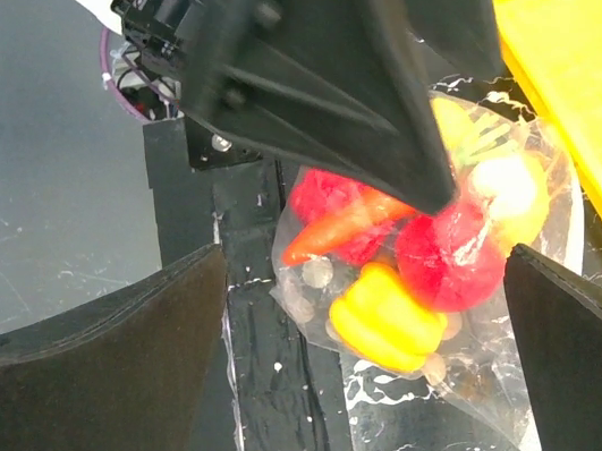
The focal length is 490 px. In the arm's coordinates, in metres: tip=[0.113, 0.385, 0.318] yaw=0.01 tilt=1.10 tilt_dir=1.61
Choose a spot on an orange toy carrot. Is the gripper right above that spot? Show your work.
Orange toy carrot: at (374, 209)
Spot straight below the gripper: (380, 284)
Offset right in the picture ≈ -0.002 m
Offset up in the picture ≈ 0.053 m
Picture right, in the arm's axes = (cos(yaw), sin(yaw)) = (cos(0.01), sin(0.01)) = (1.000, 0.010)
Picture up, in the arm's axes = (-sin(yaw), cos(yaw)) = (-0.010, 1.000)
Move = offset right × picture right + offset up × picture up = -0.002 × (1.000, 0.010) + 0.053 × (-0.010, 1.000) = (-0.003, 0.053) m
New position = tip + move = (0.113, 0.385) + (-0.003, 0.053) = (0.110, 0.438) m
Length of the move = √((-0.003)² + 0.053²) = 0.053 m
Lined up (within 0.02 m)? 0.053 ≥ 0.02, so no
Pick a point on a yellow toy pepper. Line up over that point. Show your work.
Yellow toy pepper: at (384, 325)
Spot straight below the gripper: (380, 284)
Offset right in the picture ≈ 0.003 m
Offset up in the picture ≈ -0.030 m
Picture right, in the arm's axes = (cos(yaw), sin(yaw)) = (cos(0.01), sin(0.01)) = (1.000, 0.010)
Picture up, in the arm's axes = (-sin(yaw), cos(yaw)) = (-0.010, 1.000)
Move = offset right × picture right + offset up × picture up = 0.003 × (1.000, 0.010) + (-0.030) × (-0.010, 1.000) = (0.003, -0.030) m
New position = tip + move = (0.113, 0.385) + (0.003, -0.030) = (0.116, 0.355) m
Length of the move = √(0.003² + (-0.030)²) = 0.030 m
Lined up before the move (within 0.02 m)? 0.030 ≥ 0.02, so no
